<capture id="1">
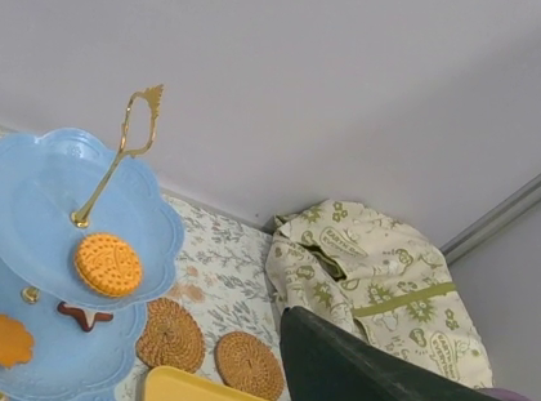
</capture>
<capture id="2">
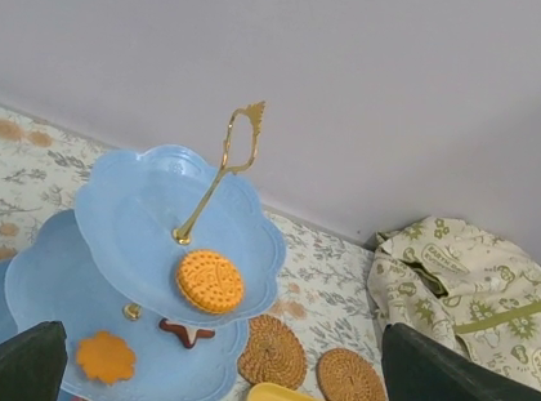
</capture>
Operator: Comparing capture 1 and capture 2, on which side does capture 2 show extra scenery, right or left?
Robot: Left.
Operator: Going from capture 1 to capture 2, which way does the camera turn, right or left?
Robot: Left.
